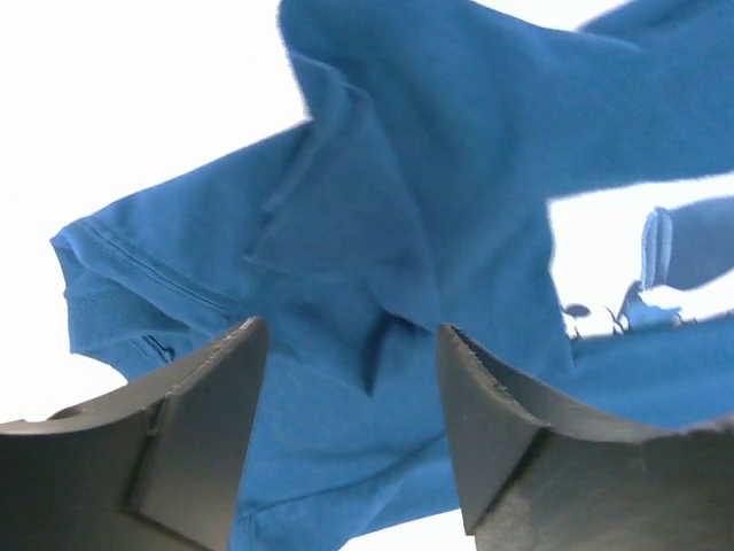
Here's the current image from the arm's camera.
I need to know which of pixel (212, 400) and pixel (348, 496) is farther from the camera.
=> Pixel (348, 496) is further.
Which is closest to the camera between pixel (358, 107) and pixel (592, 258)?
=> Pixel (358, 107) is in front.
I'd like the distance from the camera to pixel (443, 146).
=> Looks like 17.8 centimeters.
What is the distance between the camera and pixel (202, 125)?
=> Its depth is about 17.5 centimeters.
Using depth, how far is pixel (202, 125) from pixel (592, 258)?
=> About 18.7 centimeters apart.
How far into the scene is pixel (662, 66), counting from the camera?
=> Depth: 17.6 centimeters.
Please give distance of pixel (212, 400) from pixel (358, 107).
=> Around 11.8 centimeters.
